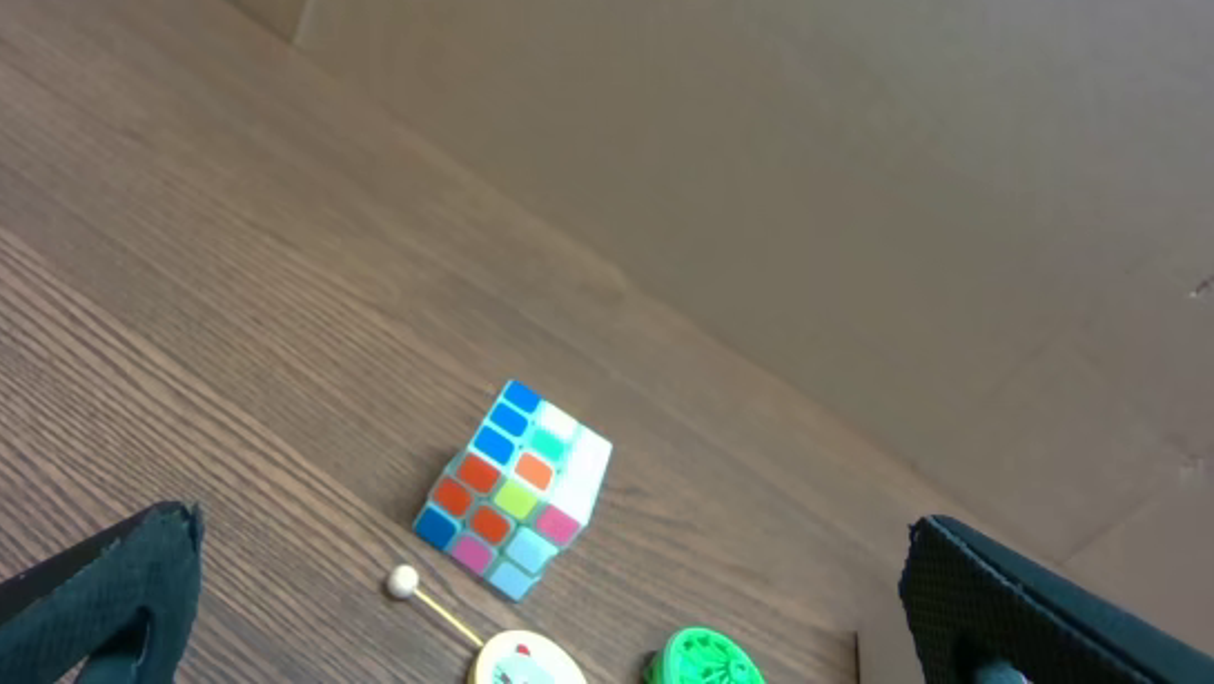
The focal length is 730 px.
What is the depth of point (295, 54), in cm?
65.0
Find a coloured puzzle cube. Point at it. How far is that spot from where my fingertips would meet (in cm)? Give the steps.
Where the fingertips would meet: at (551, 541), depth ~ 9.5 cm
Coloured puzzle cube: at (513, 497), depth ~ 28.4 cm
Forward = object depth - fingertip depth = 28.4 - 9.5 = 18.9 cm
Right of the fingertips ~ -1.7 cm
Down from the fingertips ~ 5.0 cm
Distance = sqrt(forward**2 + right**2 + down**2) = sqrt(18.9**2 + (-1.7)**2 + 5.0**2) = 19.6 cm
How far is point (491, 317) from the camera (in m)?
0.472
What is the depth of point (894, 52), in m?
0.514
